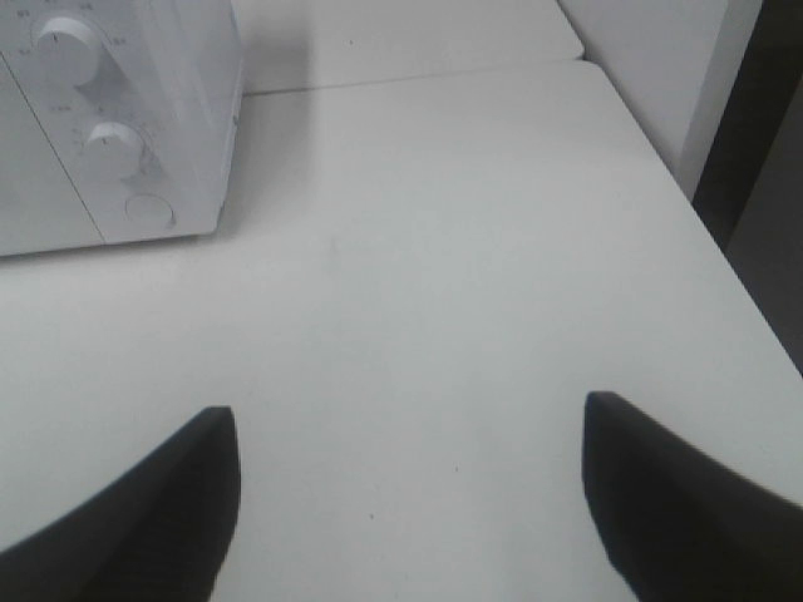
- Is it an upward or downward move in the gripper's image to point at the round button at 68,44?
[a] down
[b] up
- [b] up
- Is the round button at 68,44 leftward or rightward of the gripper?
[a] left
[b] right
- [a] left
